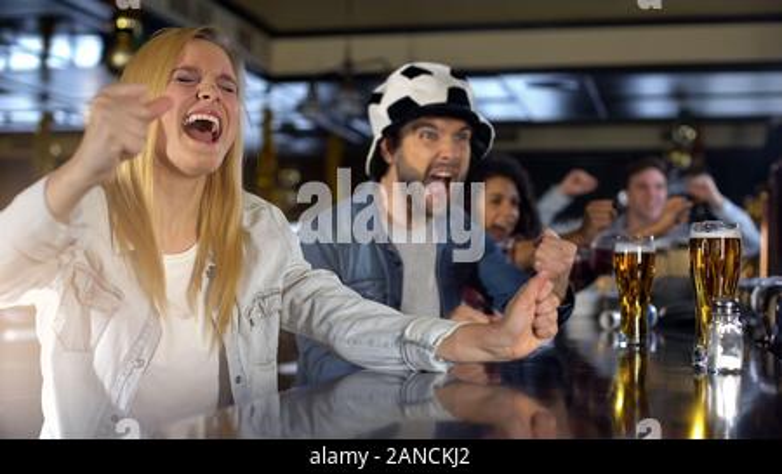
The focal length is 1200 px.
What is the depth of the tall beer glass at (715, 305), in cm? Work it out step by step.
Opposite edges: (719, 221), (722, 371)
True size ~ 18.7 cm
Size in pixels = sqrt((722 - 719)**2 + (371 - 221)**2) = 150 px
Depth = focal length * true size / size in pixels = 1200 * 18.7 / 150 = 149.6 cm
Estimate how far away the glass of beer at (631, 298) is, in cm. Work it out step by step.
Opposite edges: (633, 236), (633, 347)
True size ~ 16.8 cm
Size in pixels = 347 - 236 = 111 px
Depth = focal length * true size / size in pixels = 1200 * 16.8 / 111 = 181.6 cm
